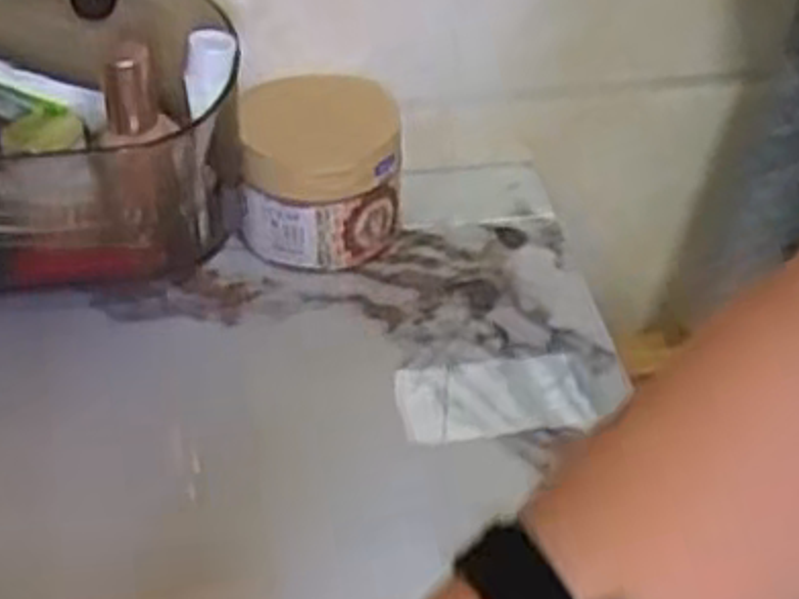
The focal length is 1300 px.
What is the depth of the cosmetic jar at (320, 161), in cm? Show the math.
Opposite edges: (320, 74), (320, 272)
Physical size ≈ 11.5 cm
Size in the image = 272 - 74 = 198 px
Distance from the camera = focal length * physical size / size in the image = 1300 * 11.5 / 198 = 75.5 cm
